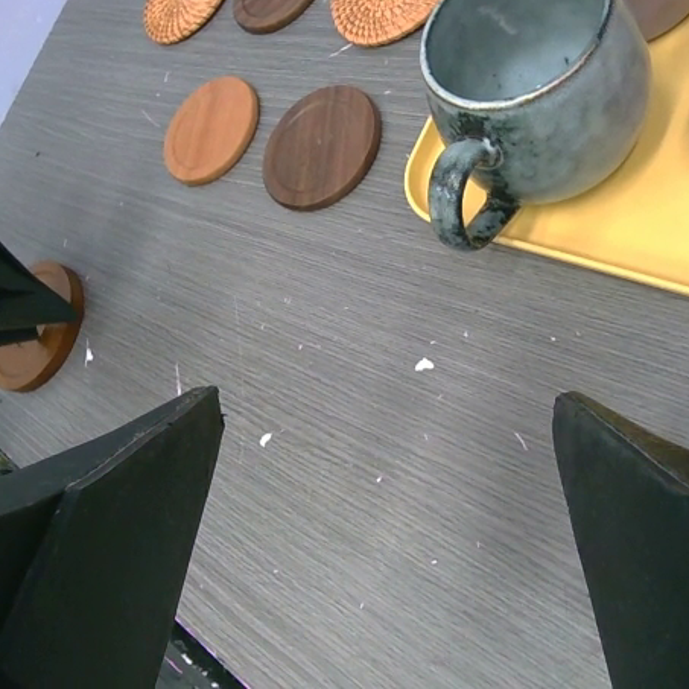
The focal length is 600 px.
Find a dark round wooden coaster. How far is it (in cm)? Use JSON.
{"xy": [321, 148], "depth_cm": 38.7}
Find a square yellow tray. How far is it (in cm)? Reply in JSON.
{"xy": [660, 225], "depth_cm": 27.4}
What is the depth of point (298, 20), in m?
0.445
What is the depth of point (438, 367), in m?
0.310
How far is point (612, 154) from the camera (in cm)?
25.6
